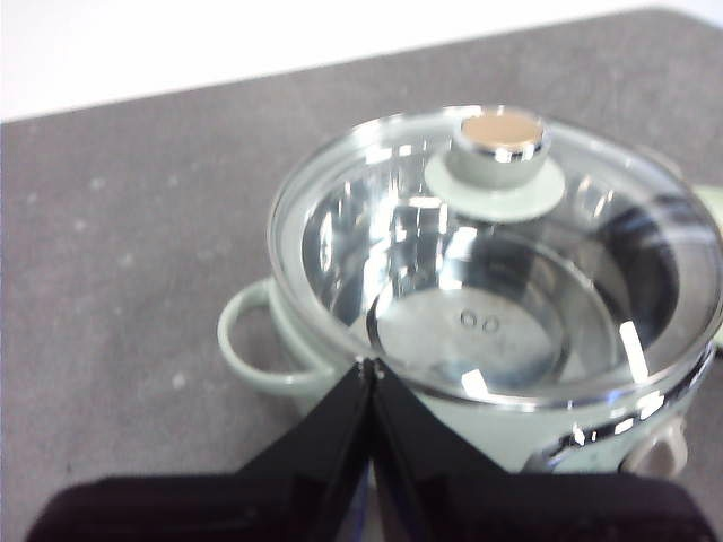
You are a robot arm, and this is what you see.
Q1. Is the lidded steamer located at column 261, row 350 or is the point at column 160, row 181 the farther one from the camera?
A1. point at column 160, row 181

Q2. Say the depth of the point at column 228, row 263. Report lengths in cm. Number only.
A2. 46.5

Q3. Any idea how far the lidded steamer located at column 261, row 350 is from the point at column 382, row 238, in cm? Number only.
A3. 13.1

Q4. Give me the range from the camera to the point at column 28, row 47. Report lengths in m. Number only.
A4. 0.612

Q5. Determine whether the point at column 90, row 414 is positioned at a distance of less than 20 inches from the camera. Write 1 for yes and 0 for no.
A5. 1

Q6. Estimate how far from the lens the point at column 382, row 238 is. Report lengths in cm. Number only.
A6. 35.8

